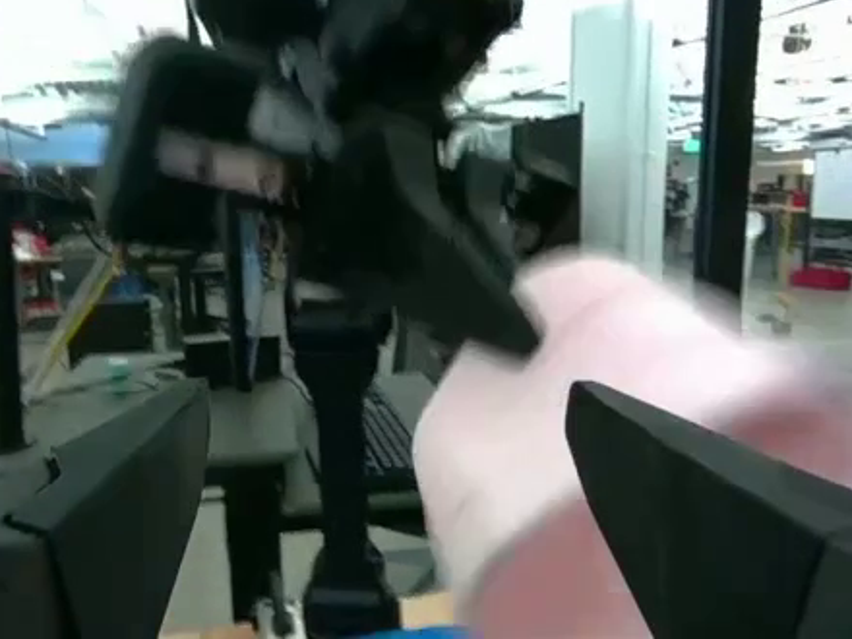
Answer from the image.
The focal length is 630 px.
The distance from the camera to the pink slide at (x=537, y=587) is 145 mm.
In the left-right direction, the pink slide at (x=537, y=587) is displaced from the claw by 37 mm right.
The gripper's vertical error to the pink slide at (x=537, y=587), expressed in its own frame, is 58 mm down.
